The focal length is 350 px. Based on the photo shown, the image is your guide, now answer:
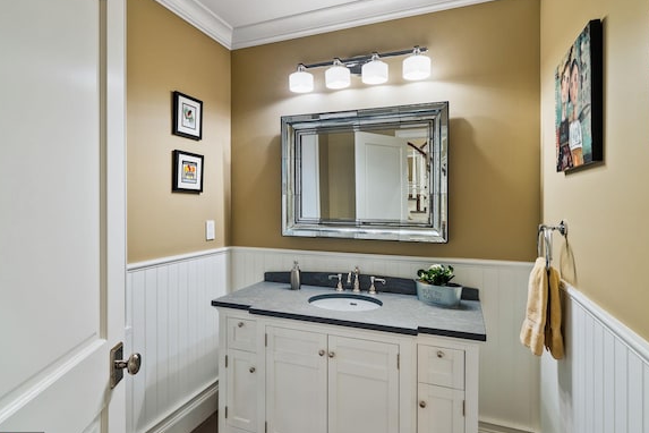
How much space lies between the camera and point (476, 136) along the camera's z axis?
1907 mm

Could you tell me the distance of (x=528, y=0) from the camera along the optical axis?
180 centimetres

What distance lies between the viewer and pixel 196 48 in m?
2.17

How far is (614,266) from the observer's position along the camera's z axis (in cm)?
92

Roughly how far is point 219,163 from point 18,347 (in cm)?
190

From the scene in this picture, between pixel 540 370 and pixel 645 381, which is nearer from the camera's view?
pixel 645 381

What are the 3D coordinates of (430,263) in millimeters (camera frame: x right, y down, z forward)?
(616, 271, 2007)

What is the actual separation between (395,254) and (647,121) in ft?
4.71

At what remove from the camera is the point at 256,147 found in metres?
2.42

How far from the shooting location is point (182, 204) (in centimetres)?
205

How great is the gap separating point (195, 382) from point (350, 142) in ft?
5.85

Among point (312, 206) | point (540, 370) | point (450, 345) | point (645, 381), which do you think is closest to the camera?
point (645, 381)

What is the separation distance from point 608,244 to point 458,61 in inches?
53.4

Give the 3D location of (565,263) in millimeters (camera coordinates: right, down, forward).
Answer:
(942, 183, 1350)

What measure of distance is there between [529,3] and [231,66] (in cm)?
186

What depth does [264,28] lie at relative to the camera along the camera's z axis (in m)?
2.32

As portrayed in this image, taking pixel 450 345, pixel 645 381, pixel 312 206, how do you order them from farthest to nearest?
pixel 312 206, pixel 450 345, pixel 645 381

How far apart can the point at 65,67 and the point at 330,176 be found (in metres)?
1.67

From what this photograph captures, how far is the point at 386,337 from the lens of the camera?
5.03 ft

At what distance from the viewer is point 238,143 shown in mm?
2471

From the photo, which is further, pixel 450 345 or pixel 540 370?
pixel 540 370

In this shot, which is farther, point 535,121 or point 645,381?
point 535,121

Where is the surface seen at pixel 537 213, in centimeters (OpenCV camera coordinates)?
(111, -1, 180)
